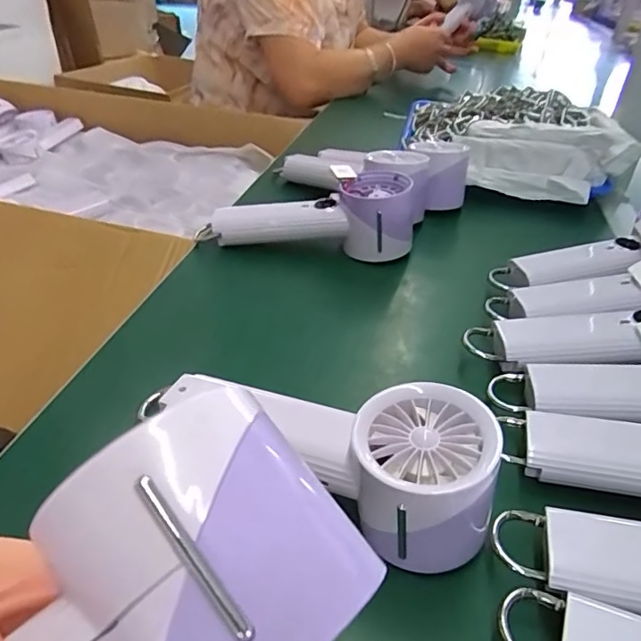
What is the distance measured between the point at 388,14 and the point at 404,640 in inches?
85.59

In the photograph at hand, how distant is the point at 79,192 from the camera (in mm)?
761

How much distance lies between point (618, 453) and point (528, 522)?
0.198 ft

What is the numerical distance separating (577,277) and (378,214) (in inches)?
6.45

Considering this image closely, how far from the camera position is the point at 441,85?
118.2 cm

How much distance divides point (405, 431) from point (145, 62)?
2516 mm

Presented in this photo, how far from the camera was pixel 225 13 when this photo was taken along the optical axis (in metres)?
1.057

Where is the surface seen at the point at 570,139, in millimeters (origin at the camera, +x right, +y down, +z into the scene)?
(272, -196, 581)

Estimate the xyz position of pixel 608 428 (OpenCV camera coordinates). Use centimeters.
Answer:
(15.3, 5.8, 27.8)

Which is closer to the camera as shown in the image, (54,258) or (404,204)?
(404,204)

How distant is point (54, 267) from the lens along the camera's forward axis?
53.6 cm

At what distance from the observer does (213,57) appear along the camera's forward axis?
1.146m

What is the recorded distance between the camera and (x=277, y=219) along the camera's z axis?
1.596ft

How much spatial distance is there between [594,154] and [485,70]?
52.25 inches

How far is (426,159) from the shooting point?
20.79 inches

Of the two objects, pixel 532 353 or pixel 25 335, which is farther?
pixel 25 335

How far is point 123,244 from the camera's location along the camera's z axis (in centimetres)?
53.0

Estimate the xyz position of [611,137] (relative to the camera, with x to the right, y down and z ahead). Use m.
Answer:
(0.315, -0.198, 0.579)

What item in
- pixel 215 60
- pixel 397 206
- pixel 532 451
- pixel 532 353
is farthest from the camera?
pixel 215 60

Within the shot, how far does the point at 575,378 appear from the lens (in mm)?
315

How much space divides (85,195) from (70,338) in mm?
303

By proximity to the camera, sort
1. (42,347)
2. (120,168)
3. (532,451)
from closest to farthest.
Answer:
(532,451) → (42,347) → (120,168)

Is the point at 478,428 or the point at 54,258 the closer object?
the point at 478,428
